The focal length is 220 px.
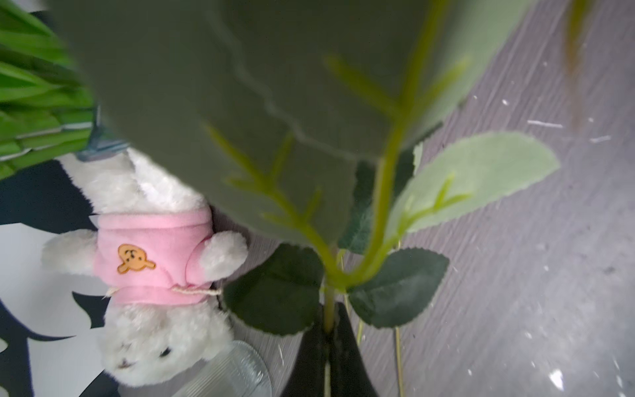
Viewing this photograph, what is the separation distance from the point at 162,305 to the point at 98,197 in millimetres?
129

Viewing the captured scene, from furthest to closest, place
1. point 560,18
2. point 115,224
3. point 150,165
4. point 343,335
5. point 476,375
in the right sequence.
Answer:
1. point 115,224
2. point 150,165
3. point 476,375
4. point 560,18
5. point 343,335

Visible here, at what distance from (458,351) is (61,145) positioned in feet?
0.877

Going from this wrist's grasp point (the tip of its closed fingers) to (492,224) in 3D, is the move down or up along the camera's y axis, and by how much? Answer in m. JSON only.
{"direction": "up", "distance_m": 0.029}

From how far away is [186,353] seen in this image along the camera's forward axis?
0.255 metres

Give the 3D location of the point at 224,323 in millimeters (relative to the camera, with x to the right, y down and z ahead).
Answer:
(-129, 162, 289)

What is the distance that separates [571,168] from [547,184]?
0.014m

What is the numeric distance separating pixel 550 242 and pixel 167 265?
0.328 metres

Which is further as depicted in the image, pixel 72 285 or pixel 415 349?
pixel 72 285

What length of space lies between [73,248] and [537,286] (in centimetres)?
43.2

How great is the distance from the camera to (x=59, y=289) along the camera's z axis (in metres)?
0.351

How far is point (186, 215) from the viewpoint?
9.77 inches

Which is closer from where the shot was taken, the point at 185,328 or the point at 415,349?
the point at 415,349

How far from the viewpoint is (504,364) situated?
156mm

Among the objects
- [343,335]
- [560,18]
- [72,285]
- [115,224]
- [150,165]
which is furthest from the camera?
[72,285]

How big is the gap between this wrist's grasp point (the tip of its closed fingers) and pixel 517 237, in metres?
0.140

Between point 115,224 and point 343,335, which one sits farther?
point 115,224

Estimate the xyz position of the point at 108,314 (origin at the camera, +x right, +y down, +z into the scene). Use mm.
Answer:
(-234, 125, 241)

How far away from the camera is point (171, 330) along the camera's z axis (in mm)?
242

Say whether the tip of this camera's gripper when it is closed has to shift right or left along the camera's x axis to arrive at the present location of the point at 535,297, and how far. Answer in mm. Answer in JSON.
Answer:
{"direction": "right", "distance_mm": 139}

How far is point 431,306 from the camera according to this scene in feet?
0.575

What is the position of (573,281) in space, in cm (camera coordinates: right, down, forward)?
(15.4, 5.2, 13.6)

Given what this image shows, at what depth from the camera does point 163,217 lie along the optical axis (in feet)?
0.775

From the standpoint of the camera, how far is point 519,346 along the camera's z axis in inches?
5.95

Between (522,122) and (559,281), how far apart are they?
96mm

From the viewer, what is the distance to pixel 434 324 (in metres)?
0.176

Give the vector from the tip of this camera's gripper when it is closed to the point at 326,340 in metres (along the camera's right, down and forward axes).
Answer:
(0.001, -0.003, -0.021)
